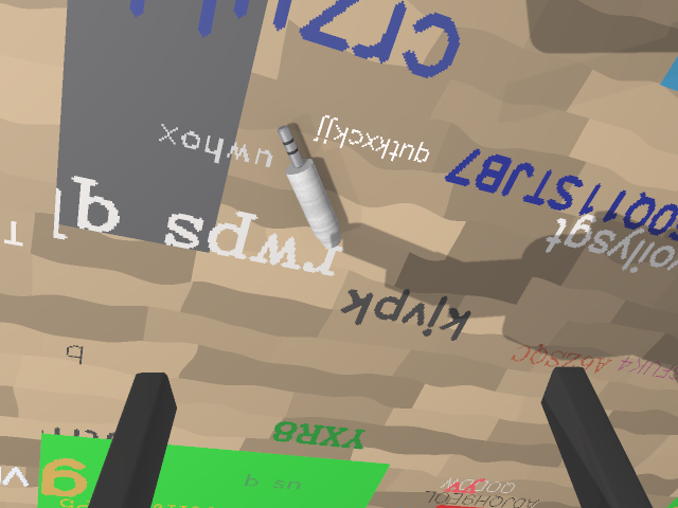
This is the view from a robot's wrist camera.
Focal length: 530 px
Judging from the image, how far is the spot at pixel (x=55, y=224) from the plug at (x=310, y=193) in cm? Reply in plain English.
As the crow flies, the spot at pixel (x=55, y=224) to the plug at (x=310, y=193) is 8.5 centimeters.
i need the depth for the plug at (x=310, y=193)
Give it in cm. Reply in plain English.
From where the picture was taken, the plug at (x=310, y=193) is about 17.1 centimeters away.
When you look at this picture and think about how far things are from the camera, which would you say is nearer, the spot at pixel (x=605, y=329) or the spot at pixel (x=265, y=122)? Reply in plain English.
For the spot at pixel (x=605, y=329) versus the spot at pixel (x=265, y=122), closer to the camera is the spot at pixel (x=265, y=122).
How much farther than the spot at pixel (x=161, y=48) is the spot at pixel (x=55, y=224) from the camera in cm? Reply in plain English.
With the spot at pixel (x=161, y=48) set to zero depth, the spot at pixel (x=55, y=224) sits at 2.5 centimeters.
